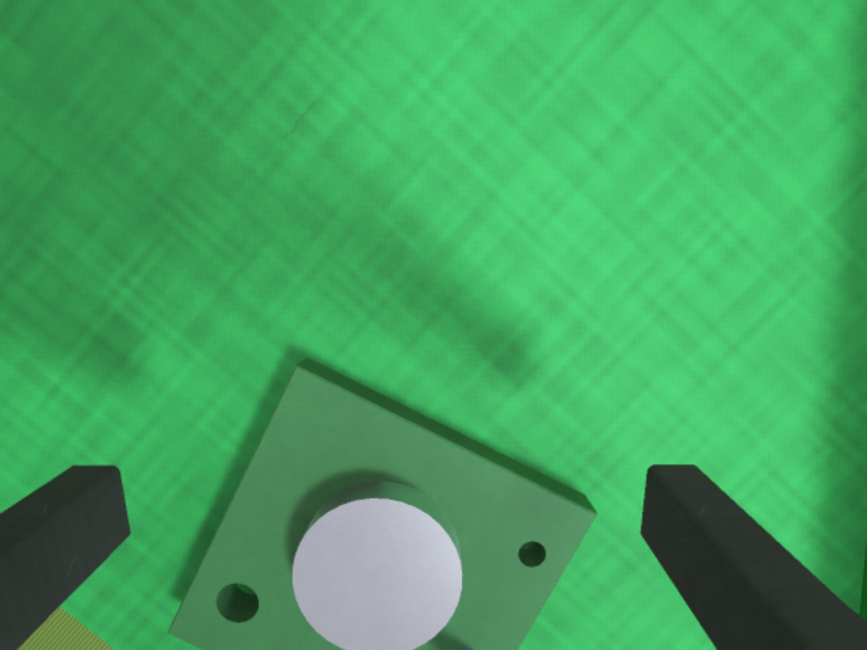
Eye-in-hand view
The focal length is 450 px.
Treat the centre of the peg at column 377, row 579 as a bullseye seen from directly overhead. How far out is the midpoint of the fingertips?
approximately 3.4 centimeters

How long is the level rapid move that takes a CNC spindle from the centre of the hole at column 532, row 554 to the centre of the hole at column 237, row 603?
approximately 8.1 centimeters

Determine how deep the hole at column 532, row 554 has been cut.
approximately 0.8 centimeters

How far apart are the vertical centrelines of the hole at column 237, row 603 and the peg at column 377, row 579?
approximately 4.2 centimeters

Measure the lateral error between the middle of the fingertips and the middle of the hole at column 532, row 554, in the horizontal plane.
approximately 4.9 centimeters

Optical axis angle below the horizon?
approximately 83 degrees

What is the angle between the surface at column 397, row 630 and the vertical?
approximately 90 degrees

